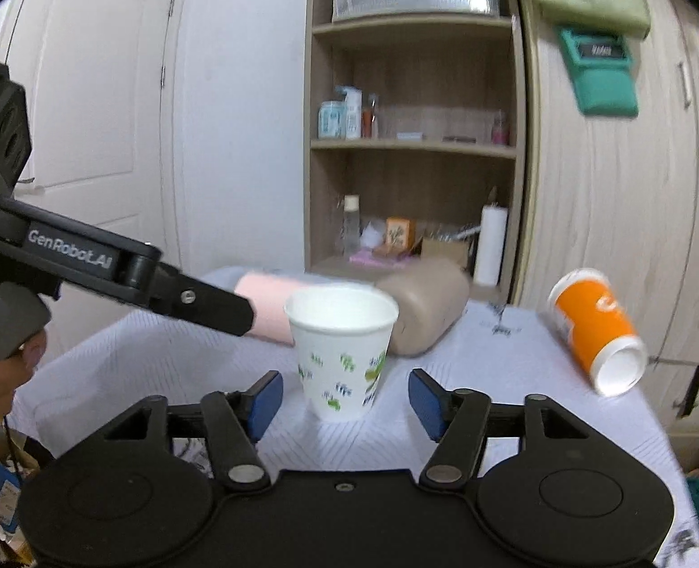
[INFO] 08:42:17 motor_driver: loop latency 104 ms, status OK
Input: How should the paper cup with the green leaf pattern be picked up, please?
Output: Please grip it gently around its sides with light, even pressure so that the thin wall isn't crushed.
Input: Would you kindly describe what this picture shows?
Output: A black gripper with two open fingers faces a white, leaf-patterned paper cup standing on a light cloth-covered surface, with other items lying nearby and shelves and pale doors behind.
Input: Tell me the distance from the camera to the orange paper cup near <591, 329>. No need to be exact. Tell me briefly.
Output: 25 centimetres, roughly.
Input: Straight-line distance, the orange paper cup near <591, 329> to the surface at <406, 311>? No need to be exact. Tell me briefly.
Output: ~19 centimetres
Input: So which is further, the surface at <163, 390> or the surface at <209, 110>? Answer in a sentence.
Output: The surface at <209, 110> is further away.
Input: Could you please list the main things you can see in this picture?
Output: I can see paper cups, a black gripper, a black device labelled GenRobot.AI, part of a hand, shelves holding small items, pale doors and a light patterned cloth surface.
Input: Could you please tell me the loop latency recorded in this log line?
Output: The recorded loop latency is 104 ms.
